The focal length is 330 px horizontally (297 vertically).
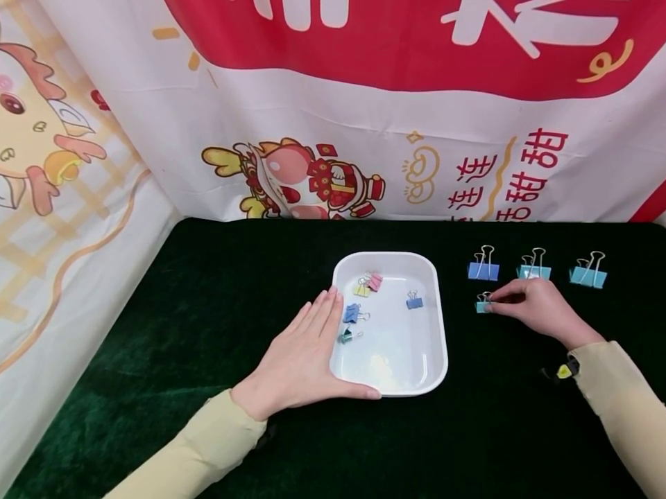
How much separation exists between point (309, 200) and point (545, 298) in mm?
459

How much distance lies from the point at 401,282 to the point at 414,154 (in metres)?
0.247

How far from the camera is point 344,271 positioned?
56.3 cm

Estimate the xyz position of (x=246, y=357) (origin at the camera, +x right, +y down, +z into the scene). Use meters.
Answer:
(-0.130, 0.183, 0.529)

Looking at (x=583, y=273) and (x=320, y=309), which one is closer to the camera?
(x=320, y=309)

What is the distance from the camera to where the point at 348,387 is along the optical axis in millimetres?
395

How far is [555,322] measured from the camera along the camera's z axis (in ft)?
1.364

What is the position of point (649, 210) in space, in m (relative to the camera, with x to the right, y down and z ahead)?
(0.638, -0.087, 0.603)

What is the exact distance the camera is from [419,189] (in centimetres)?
61.8

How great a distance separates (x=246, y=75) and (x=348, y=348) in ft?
1.541

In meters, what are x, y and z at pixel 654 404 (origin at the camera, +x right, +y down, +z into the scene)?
(0.349, 0.188, 0.324)

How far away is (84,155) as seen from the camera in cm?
53.7

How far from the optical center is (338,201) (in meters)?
0.707

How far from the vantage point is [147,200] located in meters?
0.673

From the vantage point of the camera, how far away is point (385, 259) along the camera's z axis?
592 millimetres

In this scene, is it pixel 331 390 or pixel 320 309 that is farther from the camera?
pixel 320 309

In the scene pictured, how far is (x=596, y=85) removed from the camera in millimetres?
429

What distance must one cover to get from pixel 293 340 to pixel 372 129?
1.218 ft

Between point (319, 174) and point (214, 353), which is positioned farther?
point (319, 174)

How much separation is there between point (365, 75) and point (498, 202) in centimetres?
36.0

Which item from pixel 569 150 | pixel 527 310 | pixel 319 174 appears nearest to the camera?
pixel 527 310

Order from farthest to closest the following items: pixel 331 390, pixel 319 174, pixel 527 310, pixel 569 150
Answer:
1. pixel 319 174
2. pixel 569 150
3. pixel 527 310
4. pixel 331 390

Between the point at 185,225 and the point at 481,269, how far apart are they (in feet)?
2.026
